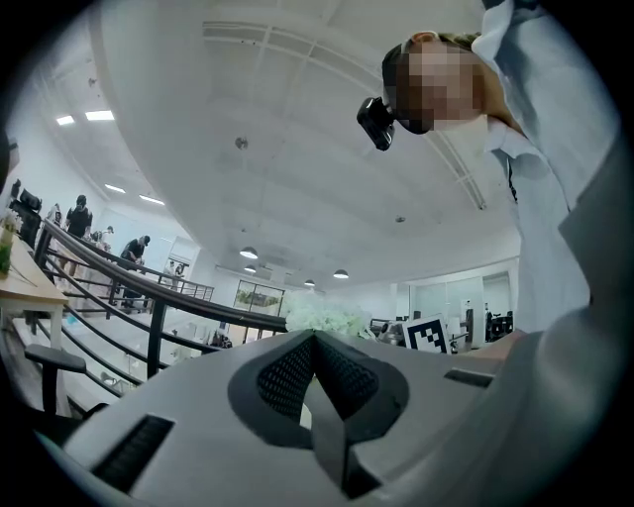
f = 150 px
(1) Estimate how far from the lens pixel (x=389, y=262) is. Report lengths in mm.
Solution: 4792
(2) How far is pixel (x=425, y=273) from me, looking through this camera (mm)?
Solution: 3697
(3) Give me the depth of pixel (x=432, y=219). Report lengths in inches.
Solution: 132.6
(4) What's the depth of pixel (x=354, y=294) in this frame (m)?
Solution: 6.319
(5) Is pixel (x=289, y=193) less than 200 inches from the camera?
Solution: yes
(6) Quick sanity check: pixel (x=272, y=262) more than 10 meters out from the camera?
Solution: no
